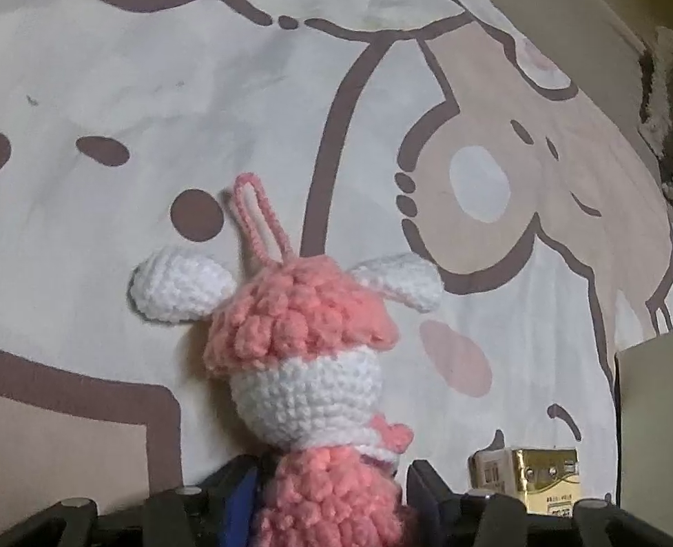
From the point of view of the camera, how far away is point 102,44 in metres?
0.18

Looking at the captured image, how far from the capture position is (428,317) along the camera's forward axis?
0.22 m

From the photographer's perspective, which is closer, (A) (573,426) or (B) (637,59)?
(A) (573,426)

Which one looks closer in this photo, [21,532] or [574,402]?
[21,532]

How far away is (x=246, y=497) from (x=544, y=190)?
29.4cm

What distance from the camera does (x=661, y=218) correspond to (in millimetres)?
444

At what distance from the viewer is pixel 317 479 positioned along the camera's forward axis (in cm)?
11.7

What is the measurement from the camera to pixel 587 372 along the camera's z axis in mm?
279

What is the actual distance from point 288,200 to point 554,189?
23.0cm

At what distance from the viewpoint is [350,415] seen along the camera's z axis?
12.8cm

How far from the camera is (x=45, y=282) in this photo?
132mm

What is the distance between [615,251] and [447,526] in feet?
1.12

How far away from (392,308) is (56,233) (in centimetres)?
12.8

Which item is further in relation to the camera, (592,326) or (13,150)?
(592,326)

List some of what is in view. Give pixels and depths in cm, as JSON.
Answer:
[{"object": "cartoon blanket", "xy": [61, 89], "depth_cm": 16.1}]

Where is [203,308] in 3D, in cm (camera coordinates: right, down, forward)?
(-4.0, 1.0, 15.0)

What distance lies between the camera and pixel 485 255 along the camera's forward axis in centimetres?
25.9

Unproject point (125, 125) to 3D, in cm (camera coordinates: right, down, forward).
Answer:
(-7.6, -5.6, 17.2)
